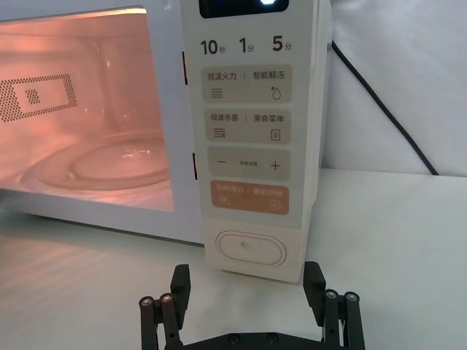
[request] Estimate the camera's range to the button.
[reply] 9 inches.
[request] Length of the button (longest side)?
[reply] 2 inches.
